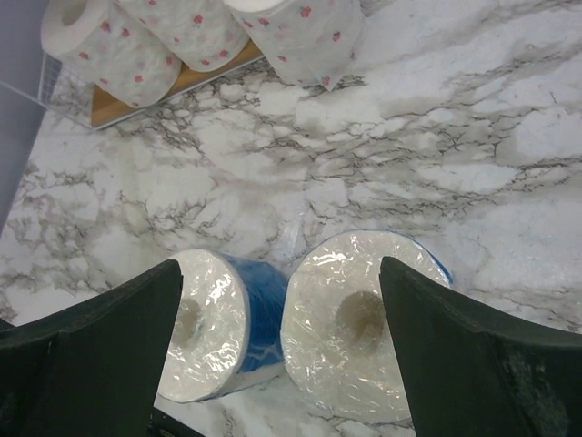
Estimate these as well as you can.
### How far apart are pixel (429,67) and pixel (448,309) in real space, point to point?
A: 18 in
B: 12 in
B

### Which is farther away in this picture, pixel (386,90) or pixel (448,309)?
A: pixel (386,90)
B: pixel (448,309)
A

### between pixel (413,111) and pixel (32,209) which is further from camera
A: pixel (413,111)
B: pixel (32,209)
B

### At what distance from the camera does pixel (429,67) appear?
A: 24 in
B: 13 in
B

